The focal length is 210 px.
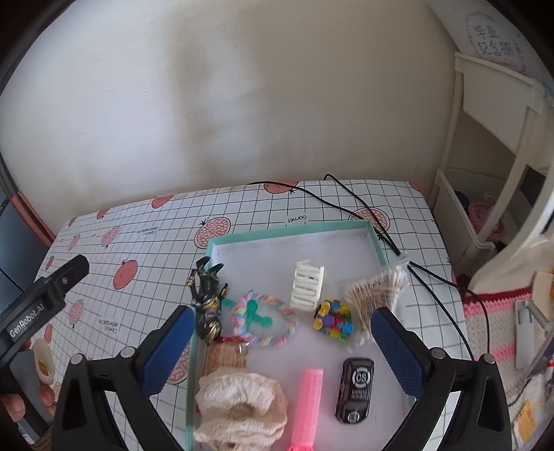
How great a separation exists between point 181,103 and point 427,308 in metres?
0.550

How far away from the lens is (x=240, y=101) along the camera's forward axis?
33.5cm

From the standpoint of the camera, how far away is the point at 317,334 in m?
0.219

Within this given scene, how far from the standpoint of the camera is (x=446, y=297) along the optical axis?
8.25 inches

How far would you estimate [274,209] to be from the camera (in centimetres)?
35.6

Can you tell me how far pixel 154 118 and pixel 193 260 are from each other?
34.6 centimetres

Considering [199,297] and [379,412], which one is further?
[199,297]

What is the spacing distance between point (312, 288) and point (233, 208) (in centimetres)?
23.0

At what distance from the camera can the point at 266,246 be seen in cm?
30.3

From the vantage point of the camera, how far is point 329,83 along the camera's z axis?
0.292 metres

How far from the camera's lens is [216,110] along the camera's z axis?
35.0cm

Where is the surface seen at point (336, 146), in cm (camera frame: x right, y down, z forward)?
(11.1, -19.8, 38.8)

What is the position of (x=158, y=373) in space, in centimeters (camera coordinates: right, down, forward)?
(-4.7, 5.0, 6.1)

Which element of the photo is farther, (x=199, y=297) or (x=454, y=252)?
(x=454, y=252)

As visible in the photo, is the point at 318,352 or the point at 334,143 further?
the point at 334,143

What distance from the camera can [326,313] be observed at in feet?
0.657

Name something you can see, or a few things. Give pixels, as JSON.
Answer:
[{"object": "black cable", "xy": [336, 205]}]

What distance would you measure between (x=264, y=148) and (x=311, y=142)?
9.9cm
